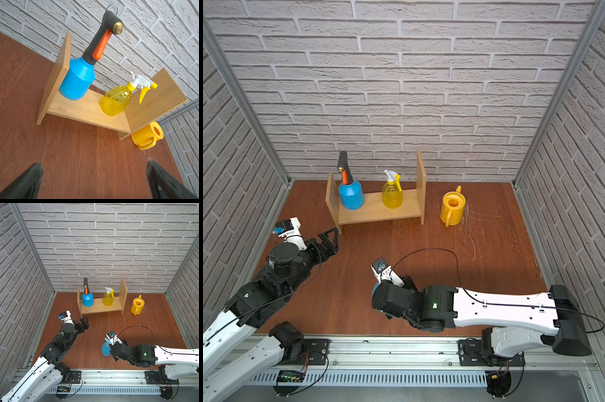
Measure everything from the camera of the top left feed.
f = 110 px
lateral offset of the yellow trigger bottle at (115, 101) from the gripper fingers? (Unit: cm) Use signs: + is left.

-7.3

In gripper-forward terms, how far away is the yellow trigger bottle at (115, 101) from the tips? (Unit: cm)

29.4

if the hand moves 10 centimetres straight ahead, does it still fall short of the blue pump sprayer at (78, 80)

yep

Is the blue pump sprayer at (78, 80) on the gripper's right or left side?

left

